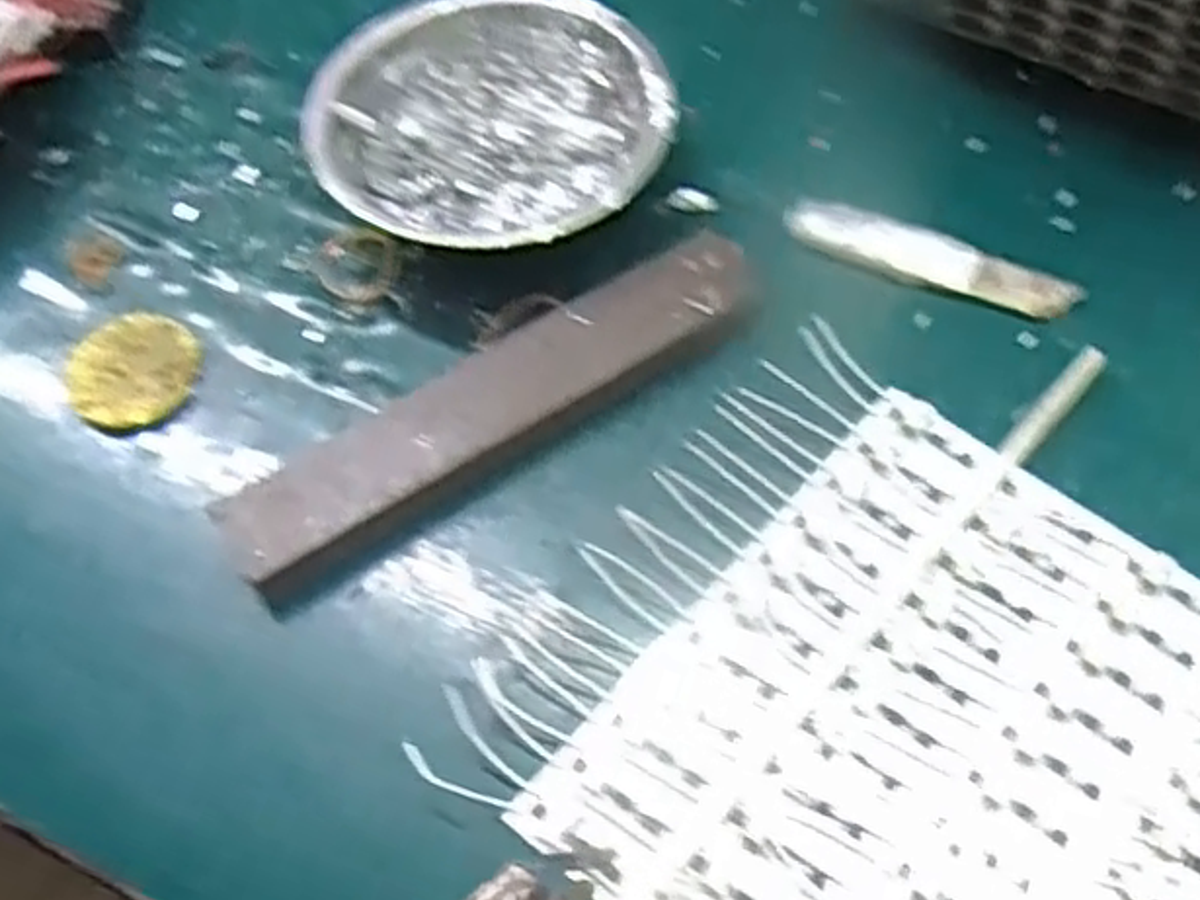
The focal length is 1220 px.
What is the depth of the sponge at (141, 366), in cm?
43.2
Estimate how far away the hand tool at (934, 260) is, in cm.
44.3
